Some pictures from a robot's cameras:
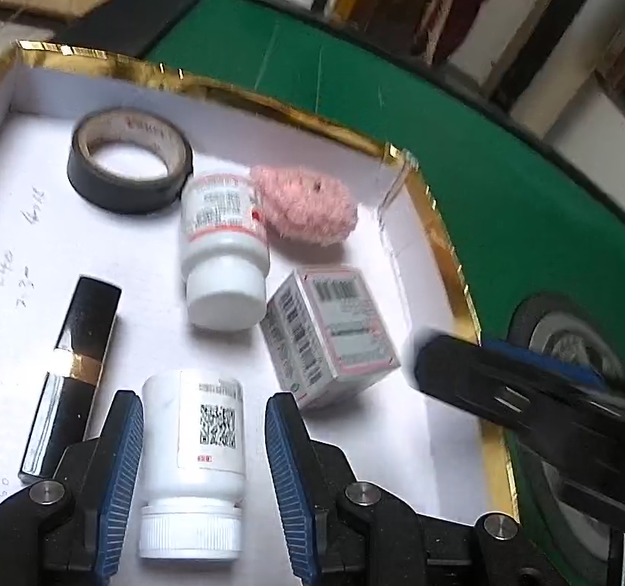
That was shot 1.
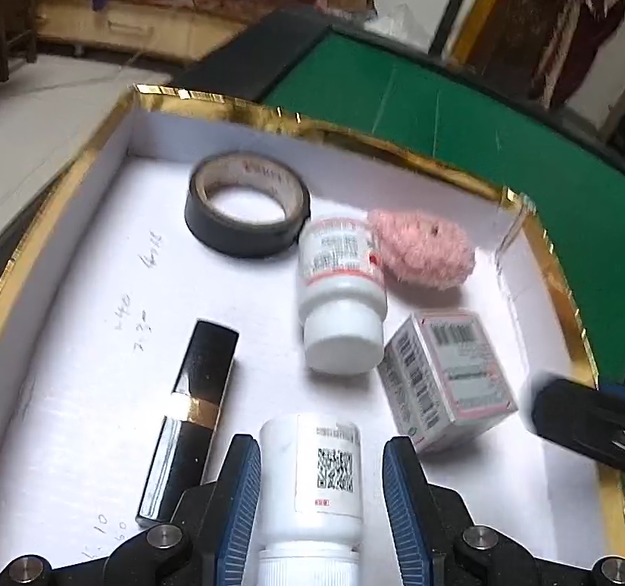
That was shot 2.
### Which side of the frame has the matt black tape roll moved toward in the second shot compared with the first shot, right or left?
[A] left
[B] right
B

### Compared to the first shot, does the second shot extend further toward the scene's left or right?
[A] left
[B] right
A

